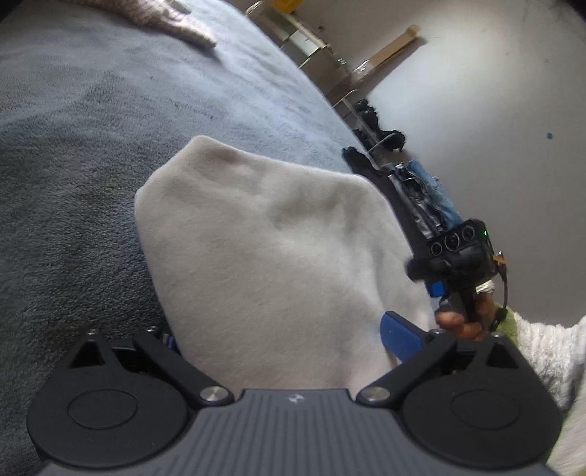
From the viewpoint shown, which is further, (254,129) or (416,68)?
(416,68)

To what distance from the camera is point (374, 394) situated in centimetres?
6.0

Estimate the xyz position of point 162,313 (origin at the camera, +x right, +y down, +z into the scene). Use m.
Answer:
(-0.062, 0.030, 0.113)

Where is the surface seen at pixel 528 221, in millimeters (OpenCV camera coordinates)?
(1471, -168, 1248)

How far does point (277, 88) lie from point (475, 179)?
1515 millimetres

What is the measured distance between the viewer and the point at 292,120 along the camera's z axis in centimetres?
41.2

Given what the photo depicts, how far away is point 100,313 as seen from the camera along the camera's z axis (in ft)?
0.293

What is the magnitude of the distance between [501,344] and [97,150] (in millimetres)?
216

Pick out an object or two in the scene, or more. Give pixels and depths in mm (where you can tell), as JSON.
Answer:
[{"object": "grey blanket", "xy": [73, 183], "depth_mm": 102}, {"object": "cream garment", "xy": [278, 249]}]

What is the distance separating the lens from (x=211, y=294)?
0.101 m

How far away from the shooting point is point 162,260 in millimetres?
102

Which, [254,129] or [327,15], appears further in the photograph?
[327,15]

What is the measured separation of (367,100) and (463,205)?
3.280 feet

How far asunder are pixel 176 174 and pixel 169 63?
22.7cm

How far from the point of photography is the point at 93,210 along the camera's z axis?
107 mm

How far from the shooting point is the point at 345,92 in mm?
1723

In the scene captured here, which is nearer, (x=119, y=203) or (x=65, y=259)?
(x=65, y=259)

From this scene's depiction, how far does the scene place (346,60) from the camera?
1.746 metres
